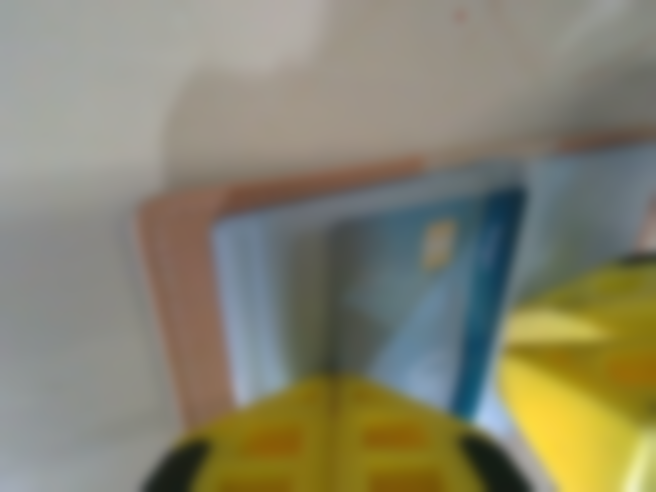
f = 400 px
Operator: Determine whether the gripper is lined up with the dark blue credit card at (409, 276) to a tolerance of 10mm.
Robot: no
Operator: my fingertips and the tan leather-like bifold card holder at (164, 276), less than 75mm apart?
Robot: yes
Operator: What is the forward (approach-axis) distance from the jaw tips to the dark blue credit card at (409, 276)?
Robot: Approx. 16mm.
